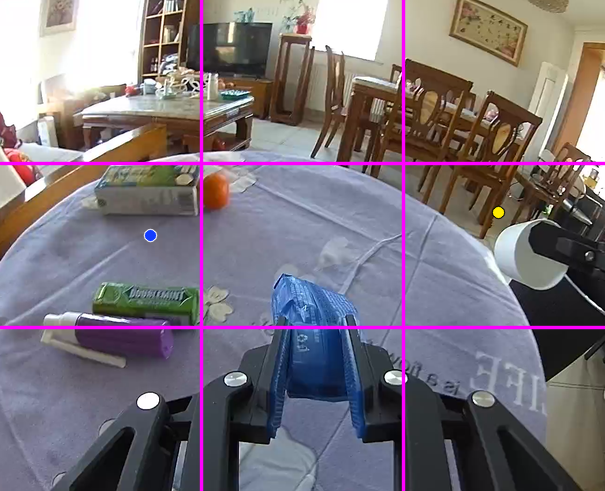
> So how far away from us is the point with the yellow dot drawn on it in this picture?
~225.4 cm
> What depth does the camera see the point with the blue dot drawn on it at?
~24.5 cm
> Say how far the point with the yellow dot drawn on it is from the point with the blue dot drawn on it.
~283.5 cm
